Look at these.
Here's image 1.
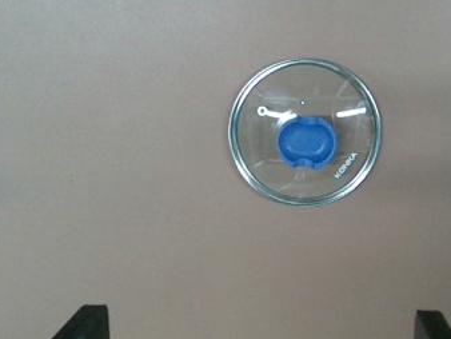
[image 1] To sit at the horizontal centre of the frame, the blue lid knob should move left.
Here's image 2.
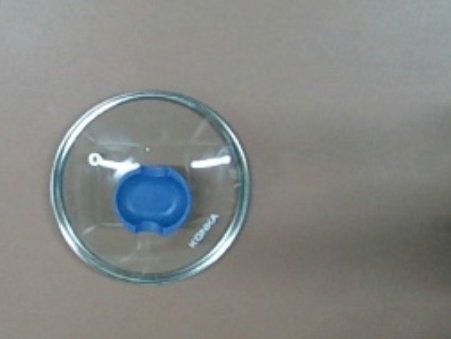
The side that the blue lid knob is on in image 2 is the left.
